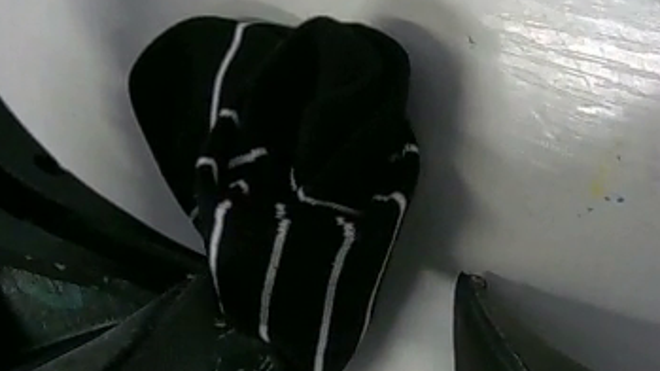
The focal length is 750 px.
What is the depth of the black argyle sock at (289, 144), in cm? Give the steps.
Actual size ~ 7.4 cm
Edges: (251, 23), (353, 350)
Size in pixels = sqrt((353 - 251)**2 + (350 - 23)**2) = 343 px
Distance from the camera = focal length * actual size / size in pixels = 750 * 7.4 / 343 = 16.2 cm
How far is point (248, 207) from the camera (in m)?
0.148
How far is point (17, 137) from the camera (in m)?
0.193
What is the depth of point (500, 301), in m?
0.144
